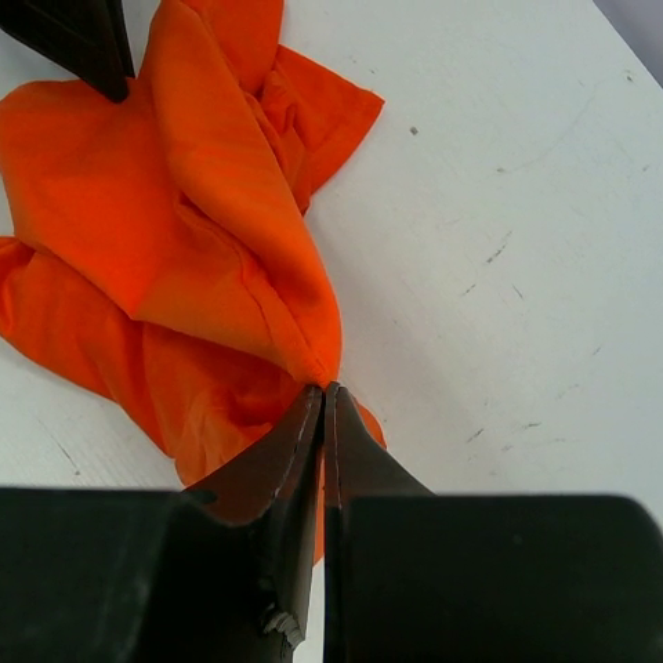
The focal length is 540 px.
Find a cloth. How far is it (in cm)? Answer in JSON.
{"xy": [159, 276], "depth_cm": 29.2}
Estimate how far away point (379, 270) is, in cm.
38.3
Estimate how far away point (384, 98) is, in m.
0.41
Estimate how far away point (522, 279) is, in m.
0.40
